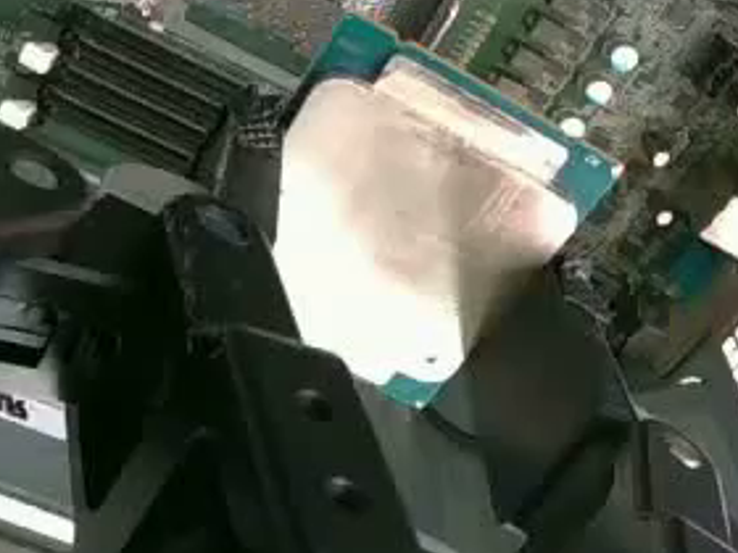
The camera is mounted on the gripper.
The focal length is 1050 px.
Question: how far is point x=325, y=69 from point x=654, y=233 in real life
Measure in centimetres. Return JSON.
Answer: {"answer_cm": 23.5}

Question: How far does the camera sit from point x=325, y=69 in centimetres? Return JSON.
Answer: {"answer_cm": 14.0}

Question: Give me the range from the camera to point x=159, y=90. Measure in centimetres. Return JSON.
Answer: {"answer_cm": 31.9}

